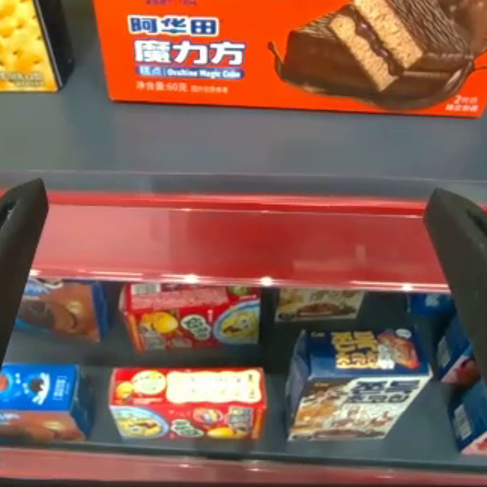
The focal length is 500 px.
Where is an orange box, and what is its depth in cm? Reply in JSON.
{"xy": [375, 33], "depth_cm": 21.6}
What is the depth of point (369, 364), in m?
0.423
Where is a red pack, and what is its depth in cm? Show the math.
Position in the image: (172, 403)
Opposite edges: (110, 403), (265, 403)
Apparent span = 265 - 110 = 155 px
Physical span ~ 14.7 cm
Depth = focal length * physical span / apparent span = 500 * 14.7 / 155 = 47.4 cm
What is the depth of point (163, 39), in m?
0.222
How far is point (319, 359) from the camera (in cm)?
42.6
